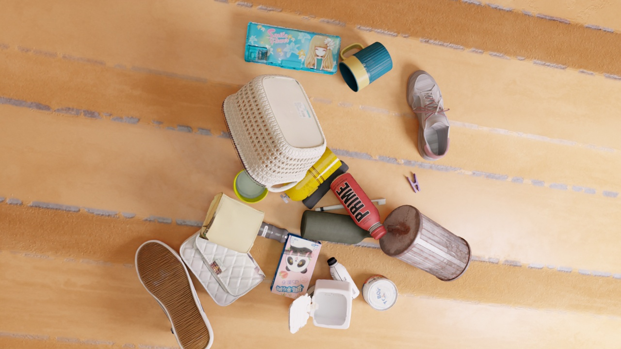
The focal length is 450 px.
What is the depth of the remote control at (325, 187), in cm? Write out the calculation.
Opposite edges: (346, 163), (305, 206)
Physical span across the view ≈ 14.8 cm
Span in pixels = √((346 − 305)² + (206 − 163)²) = 59 px
Depth = focal length × physical span / span in pixels = 450 × 14.8 / 59 = 112.9 cm
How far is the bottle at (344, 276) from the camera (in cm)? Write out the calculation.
Opposite edges: (327, 260), (359, 293)
Physical span across the view ≈ 11.7 cm
Span in pixels = √((359 − 327)² + (293 − 260)²) = 46 px
Depth = focal length × physical span / span in pixels = 450 × 11.7 / 46 = 114.5 cm
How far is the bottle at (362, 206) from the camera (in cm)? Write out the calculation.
Opposite edges: (338, 177), (382, 237)
Physical span across the view ≈ 18.1 cm
Span in pixels = √((382 − 338)² + (237 − 177)²) = 74 px
Depth = focal length × physical span / span in pixels = 450 × 18.1 / 74 = 110.1 cm
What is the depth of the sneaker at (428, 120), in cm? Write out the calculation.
Opposite edges: (419, 70), (439, 159)
Physical span across the view ≈ 22.8 cm
Span in pixels = √((439 − 419)² + (159 − 70)²) = 91 px
Depth = focal length × physical span / span in pixels = 450 × 22.8 / 91 = 112.7 cm
